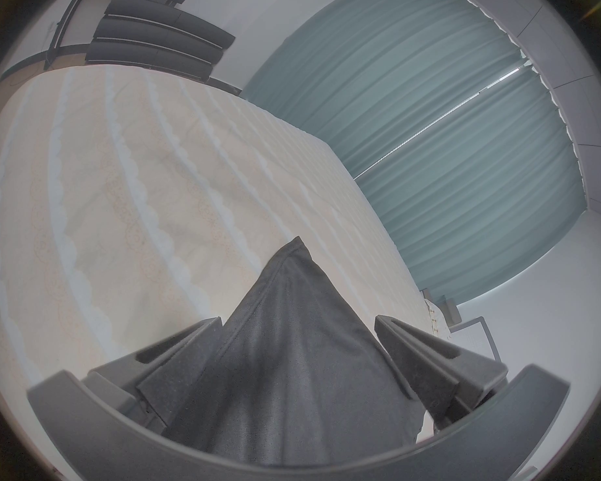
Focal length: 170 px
How far does the spot at (304, 380) lie from the point of view of this shot, in meters? About 0.152 m.
What's the z-distance of the spot at (428, 245) from the camera, in meters? The camera is 1.320 m from the spot at (428, 245).
depth check: the spot at (269, 357) beyond the spot at (285, 217)? Yes or no? No
